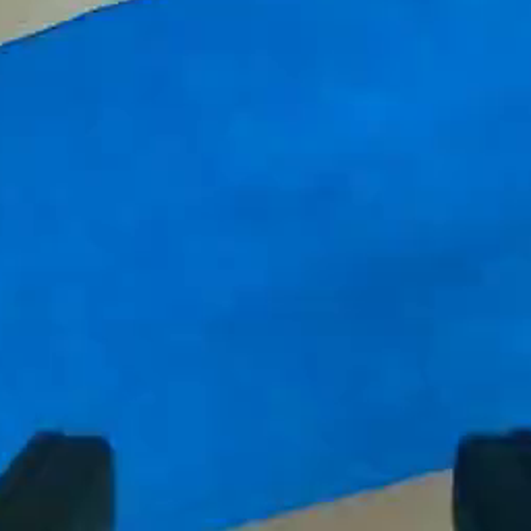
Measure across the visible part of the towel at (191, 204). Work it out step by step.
Real size ≈ 33.8 cm
Edges: (133, 1), (281, 513)
Size in the image = sqrt((281 - 133)^2 + (513 - 1)^2) = 533 px
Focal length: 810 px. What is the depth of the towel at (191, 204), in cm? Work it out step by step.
Distance = focal length * real size / size in the image = 810 * 33.8 / 533 = 51.4 cm
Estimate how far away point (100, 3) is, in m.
0.467
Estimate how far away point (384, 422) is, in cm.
51.6
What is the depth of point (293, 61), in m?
0.472
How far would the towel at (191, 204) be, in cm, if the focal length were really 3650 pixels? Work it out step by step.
Distance = focal length * real size / size in the image = 3650 * 33.8 / 533 = 231.5 cm
